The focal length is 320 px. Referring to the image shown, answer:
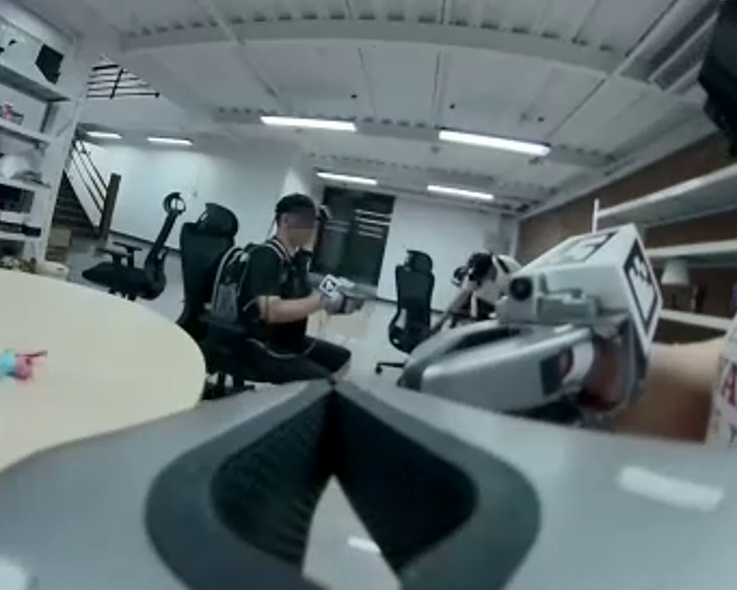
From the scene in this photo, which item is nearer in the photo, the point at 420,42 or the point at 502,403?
the point at 502,403

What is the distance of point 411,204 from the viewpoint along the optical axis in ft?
18.20

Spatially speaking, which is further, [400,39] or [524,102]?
[524,102]

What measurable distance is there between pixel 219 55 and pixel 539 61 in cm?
312.4

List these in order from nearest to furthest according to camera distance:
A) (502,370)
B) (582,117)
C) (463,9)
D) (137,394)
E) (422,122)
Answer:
(502,370) → (137,394) → (463,9) → (582,117) → (422,122)

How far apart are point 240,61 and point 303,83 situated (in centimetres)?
77.2

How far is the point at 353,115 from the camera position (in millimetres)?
3926

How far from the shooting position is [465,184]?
205.02 inches

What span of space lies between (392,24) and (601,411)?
2.75 m

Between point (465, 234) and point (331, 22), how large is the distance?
13.813ft

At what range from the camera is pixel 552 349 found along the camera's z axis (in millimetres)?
159

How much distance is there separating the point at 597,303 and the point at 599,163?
16.058ft

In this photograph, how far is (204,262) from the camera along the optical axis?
4.918 ft

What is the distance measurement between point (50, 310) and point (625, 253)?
104.5cm

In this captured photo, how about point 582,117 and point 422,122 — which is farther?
point 422,122

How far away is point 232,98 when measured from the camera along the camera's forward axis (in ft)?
12.34

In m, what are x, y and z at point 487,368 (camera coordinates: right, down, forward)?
(0.053, 0.034, 0.147)

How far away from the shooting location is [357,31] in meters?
1.99

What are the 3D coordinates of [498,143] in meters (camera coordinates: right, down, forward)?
(1.431, -1.549, 3.152)

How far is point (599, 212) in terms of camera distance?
288.1cm

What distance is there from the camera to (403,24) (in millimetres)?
1948

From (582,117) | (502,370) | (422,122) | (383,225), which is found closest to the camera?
(502,370)

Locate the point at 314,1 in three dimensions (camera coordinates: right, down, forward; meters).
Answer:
(-0.352, -2.199, 1.801)
